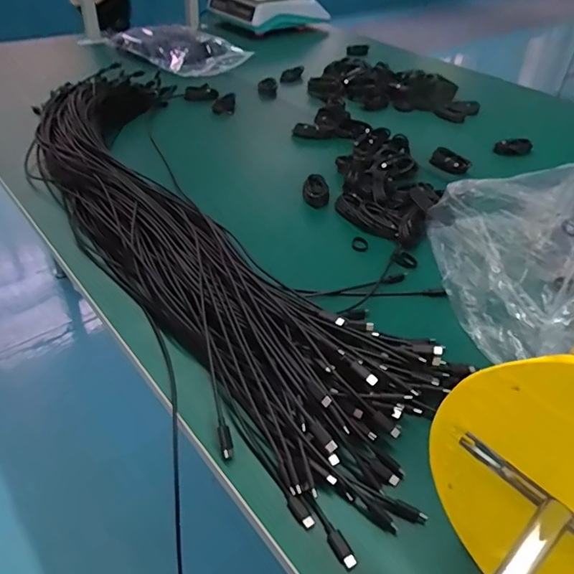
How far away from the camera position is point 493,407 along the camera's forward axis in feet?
0.798

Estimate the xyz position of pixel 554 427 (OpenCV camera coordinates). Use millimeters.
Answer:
(122, 64, 220)

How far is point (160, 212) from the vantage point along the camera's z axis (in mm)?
637

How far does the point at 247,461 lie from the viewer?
0.420 metres

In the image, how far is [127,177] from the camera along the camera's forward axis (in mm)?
698

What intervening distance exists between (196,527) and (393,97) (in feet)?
4.254

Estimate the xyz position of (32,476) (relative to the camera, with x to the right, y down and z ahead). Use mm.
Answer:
(-737, 550, 1399)

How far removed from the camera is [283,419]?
42.8cm

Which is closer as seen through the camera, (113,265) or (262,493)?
(262,493)

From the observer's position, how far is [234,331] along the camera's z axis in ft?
1.571

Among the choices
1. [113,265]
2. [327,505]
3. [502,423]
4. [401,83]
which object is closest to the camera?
[502,423]

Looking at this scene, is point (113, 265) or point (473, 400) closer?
point (473, 400)

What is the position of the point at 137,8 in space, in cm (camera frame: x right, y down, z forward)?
(-77.3, -144.1, 249.8)

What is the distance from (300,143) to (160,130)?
27.5 cm

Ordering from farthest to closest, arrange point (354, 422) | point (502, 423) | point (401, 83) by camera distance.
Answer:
point (401, 83), point (354, 422), point (502, 423)

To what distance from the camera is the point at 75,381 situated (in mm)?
1416

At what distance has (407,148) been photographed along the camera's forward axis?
0.890 meters

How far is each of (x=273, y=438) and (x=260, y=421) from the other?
0.78 inches

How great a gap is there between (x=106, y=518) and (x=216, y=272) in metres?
1.173

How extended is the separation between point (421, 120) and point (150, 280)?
2.418 ft

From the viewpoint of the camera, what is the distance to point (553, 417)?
218 millimetres

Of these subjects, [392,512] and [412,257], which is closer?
[392,512]

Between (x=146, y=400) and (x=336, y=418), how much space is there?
3.647 feet
